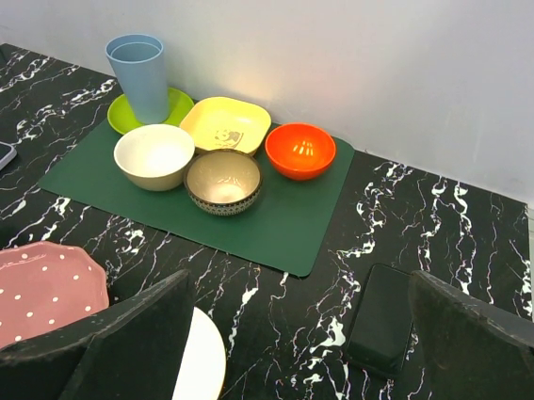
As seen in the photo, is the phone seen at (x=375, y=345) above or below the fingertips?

Below.

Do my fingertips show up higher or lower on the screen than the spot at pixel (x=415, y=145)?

Lower.

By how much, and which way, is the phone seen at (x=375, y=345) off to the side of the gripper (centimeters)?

Right 9.0 centimeters.

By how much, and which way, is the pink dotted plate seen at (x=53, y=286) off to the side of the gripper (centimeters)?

Left 31.7 centimeters.

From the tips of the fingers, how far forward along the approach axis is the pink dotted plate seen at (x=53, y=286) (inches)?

6.4 inches.

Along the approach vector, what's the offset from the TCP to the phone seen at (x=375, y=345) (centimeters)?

10.4 centimeters.

